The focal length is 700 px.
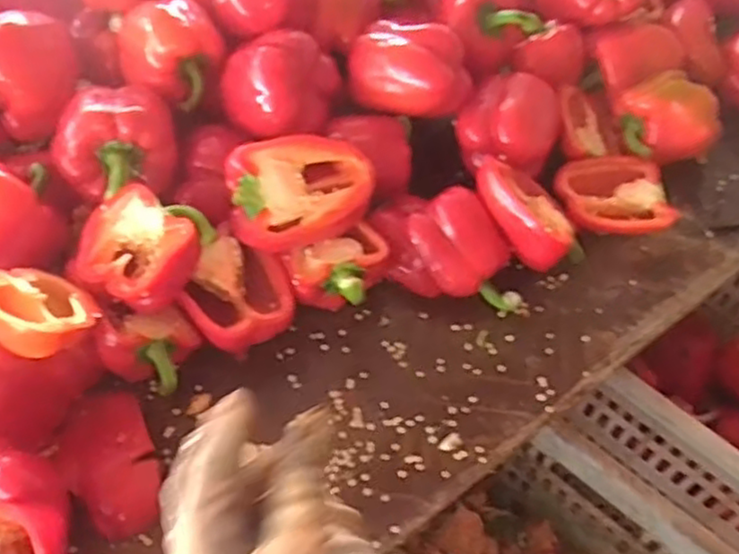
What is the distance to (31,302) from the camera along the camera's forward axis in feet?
1.525

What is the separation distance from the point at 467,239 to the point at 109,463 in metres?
0.308

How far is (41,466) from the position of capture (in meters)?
0.448

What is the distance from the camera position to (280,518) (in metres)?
0.273

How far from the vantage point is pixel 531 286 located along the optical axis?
58.3 cm

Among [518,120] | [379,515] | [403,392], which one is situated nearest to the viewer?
[379,515]

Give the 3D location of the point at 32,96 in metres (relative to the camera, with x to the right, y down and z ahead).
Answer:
(-0.273, -0.146, 0.569)

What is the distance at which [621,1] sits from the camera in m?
0.627

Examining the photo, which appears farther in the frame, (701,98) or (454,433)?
(701,98)

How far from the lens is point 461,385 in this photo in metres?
0.537

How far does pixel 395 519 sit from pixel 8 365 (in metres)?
0.274

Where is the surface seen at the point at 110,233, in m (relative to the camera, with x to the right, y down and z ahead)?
(-0.183, -0.031, 0.498)

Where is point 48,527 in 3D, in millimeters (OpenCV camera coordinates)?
(-196, 153, 429)

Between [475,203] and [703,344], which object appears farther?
[703,344]

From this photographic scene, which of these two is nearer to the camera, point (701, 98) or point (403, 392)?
point (403, 392)

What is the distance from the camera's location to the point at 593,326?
22.17 inches

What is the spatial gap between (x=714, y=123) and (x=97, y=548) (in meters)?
0.592

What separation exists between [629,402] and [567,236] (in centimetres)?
17.1

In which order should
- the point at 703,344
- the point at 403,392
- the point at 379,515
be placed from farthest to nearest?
the point at 703,344 → the point at 403,392 → the point at 379,515

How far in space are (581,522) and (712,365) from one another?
1.020ft

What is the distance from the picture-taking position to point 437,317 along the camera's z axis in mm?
570

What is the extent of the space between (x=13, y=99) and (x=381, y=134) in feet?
0.981

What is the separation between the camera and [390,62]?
22.76 inches
